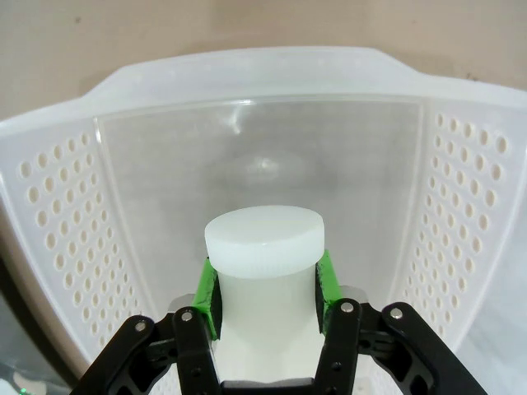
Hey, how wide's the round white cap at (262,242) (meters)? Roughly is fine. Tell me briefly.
Measured across, the round white cap at (262,242) comes to 0.05 metres.

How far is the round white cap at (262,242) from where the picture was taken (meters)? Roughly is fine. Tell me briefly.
The camera is separated from the round white cap at (262,242) by 0.12 metres.

